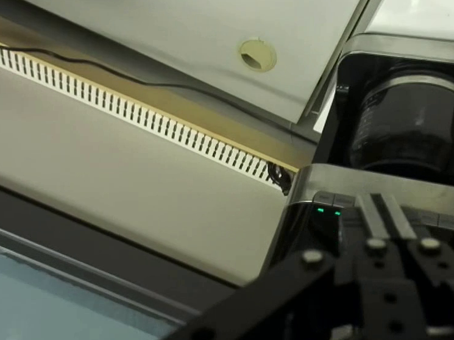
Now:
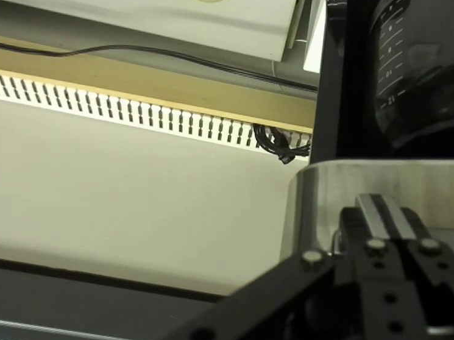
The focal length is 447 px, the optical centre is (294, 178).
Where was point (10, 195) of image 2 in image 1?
[81, 172]
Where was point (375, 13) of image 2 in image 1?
[363, 99]
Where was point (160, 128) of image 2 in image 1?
[199, 151]
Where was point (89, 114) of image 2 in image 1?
[150, 129]
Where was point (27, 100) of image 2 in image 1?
[109, 110]
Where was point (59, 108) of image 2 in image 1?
[130, 120]
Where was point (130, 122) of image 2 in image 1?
[178, 141]
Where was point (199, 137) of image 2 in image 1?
[226, 163]
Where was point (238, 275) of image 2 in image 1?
[233, 268]
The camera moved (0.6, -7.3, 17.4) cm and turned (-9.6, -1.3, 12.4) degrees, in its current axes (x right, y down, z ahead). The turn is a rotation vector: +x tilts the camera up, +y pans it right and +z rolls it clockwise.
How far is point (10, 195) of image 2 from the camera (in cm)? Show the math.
Same point in image 1: (81, 172)
Lens distortion: small
Corrected for the turn = (81, 172) rotated by (9.6, 1.3, -12.4) degrees = (87, 142)
Parallax in x = 87 - 10 = 77 px
Pixels from centre = 87 - 294 = -207 px
Depth = (focal length · move right - pixels from centre · move ahead) / parallax = (447 · 0.6 - (-207) · 17.4) / 77 = (268.2 - (-3601.8)) / 77 = 3870 / 77 = 50.3 cm
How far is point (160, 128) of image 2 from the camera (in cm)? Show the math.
Same point in image 1: (199, 151)
Lens distortion: small
Corrected for the turn = (199, 151) rotated by (9.6, 1.3, -12.4) degrees = (196, 96)
Parallax in x = 196 - 160 = 36 px
Pixels from centre = 196 - 294 = -98 px
Depth = (focal length · move right - pixels from centre · move ahead) / parallax = (447 · 0.6 - (-98) · 17.4) / 36 = (268.2 - (-1705.2)) / 36 = 1973.4 / 36 = 54.8 cm
